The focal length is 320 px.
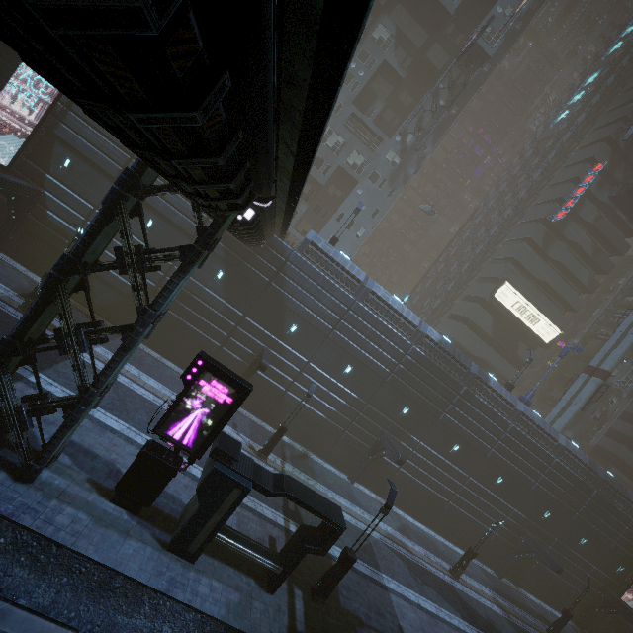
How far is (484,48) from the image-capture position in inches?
1325

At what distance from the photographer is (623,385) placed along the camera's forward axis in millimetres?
42344

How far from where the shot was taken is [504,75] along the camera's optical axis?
61906 millimetres

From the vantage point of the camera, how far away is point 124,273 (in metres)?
9.30

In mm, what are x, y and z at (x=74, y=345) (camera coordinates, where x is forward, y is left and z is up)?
(9359, 7151, -863)

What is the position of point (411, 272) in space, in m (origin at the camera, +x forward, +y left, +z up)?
(69.88, -21.07, 9.72)

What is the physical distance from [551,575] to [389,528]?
70.1ft

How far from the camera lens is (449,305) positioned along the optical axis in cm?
4219

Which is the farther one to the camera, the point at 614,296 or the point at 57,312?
the point at 614,296

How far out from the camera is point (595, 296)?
52156 mm

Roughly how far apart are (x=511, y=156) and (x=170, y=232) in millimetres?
70773

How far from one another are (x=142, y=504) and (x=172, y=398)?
8654mm

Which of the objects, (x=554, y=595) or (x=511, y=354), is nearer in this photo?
(x=554, y=595)

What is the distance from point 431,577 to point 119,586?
20.4 metres

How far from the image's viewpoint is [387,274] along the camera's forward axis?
208 feet

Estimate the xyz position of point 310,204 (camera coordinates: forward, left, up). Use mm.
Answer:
(40406, 821, 14332)

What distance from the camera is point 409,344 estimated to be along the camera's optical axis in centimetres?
2531

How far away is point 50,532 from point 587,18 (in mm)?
101355

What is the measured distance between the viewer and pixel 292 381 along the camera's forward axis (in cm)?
2448

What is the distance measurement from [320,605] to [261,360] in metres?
12.2

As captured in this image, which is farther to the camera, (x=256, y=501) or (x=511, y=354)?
(x=511, y=354)

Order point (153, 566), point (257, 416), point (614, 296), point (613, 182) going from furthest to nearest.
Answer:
1. point (614, 296)
2. point (613, 182)
3. point (257, 416)
4. point (153, 566)

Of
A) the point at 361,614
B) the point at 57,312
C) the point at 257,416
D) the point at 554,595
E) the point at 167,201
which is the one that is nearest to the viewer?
the point at 57,312
